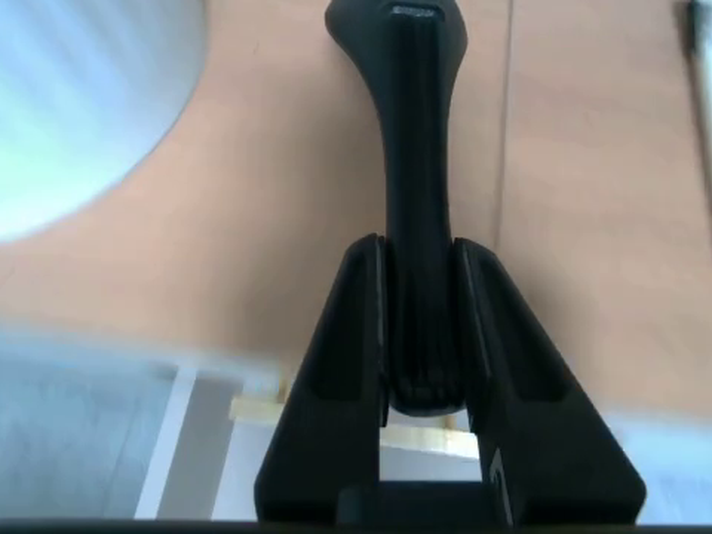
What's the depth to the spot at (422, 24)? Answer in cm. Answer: 15.0 cm or so.
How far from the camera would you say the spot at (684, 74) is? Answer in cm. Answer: I'd estimate 23.4 cm.
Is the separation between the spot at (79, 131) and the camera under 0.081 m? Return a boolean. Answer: False
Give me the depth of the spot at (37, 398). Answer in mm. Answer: Around 1042 mm.
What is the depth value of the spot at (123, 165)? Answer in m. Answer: 0.200 m.
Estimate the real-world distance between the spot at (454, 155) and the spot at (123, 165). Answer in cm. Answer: Close to 14.2 cm.
